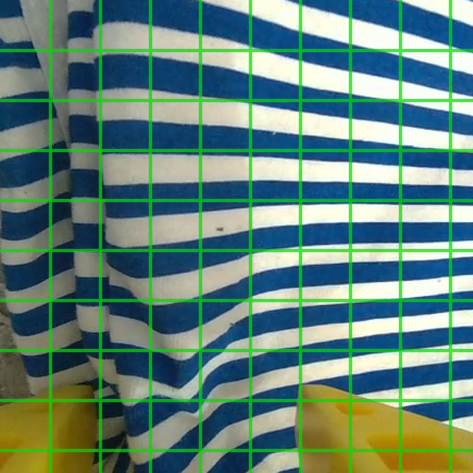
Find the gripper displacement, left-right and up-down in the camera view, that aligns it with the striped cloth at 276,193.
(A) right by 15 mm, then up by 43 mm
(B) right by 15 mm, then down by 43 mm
A
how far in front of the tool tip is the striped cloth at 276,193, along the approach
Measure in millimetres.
12 mm
